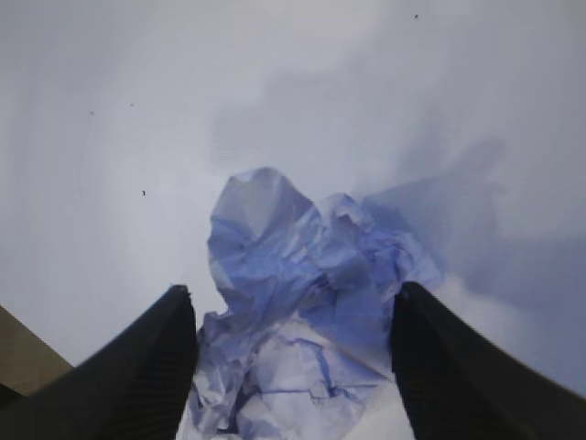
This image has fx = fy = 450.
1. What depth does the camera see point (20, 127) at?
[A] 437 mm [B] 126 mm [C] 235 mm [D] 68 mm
C
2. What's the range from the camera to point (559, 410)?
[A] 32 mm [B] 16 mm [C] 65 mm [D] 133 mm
C
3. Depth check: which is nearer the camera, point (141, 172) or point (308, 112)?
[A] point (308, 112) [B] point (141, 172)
A
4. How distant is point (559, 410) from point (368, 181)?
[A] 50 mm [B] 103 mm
B
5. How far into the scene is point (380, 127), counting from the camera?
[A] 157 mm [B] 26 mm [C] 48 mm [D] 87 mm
A
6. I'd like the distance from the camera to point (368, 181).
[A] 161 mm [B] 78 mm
A
